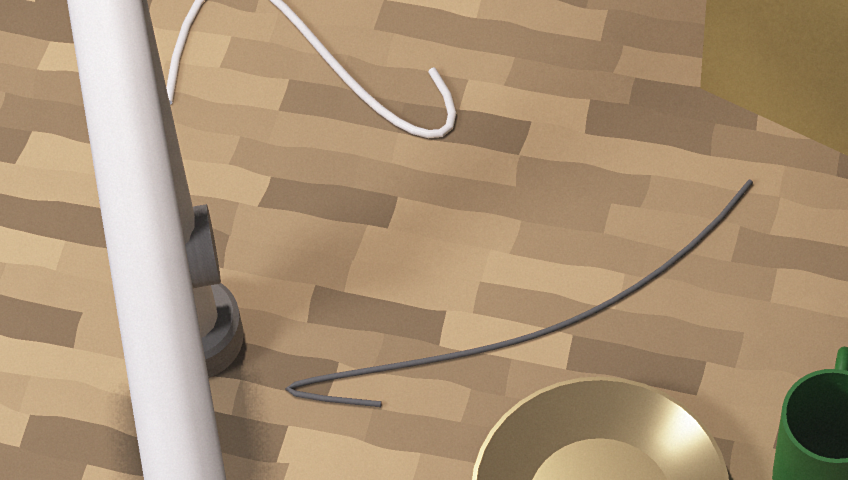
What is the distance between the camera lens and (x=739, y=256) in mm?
1847

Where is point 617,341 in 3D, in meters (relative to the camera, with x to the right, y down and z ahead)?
(0.140, 0.073, 1.815)

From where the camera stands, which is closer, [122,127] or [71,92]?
[122,127]

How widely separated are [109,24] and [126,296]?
0.559 feet

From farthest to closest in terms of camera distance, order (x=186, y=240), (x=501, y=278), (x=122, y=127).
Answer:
(x=501, y=278)
(x=186, y=240)
(x=122, y=127)

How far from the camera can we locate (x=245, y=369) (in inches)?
71.63

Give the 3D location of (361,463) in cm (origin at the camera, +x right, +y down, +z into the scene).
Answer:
(-4.4, 15.8, 177.5)

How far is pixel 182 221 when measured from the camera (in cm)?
168.6

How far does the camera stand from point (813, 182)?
6.156 ft

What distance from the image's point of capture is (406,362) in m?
1.810

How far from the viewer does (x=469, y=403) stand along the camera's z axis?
5.891 ft

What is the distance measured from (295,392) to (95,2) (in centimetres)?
44.3

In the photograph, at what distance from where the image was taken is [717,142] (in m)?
1.899

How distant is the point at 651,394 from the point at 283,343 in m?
0.272

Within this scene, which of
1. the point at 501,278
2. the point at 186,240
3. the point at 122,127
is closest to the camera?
the point at 122,127

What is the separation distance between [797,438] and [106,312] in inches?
20.10

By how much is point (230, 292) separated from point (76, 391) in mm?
132

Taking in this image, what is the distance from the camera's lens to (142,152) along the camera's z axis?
140.4cm

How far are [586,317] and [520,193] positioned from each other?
0.388ft

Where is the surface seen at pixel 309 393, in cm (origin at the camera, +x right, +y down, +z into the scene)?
(-8.2, 11.0, 180.2)

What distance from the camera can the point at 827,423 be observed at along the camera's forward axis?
1747mm

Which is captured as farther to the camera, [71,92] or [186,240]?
[71,92]

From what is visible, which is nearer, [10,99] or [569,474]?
[569,474]
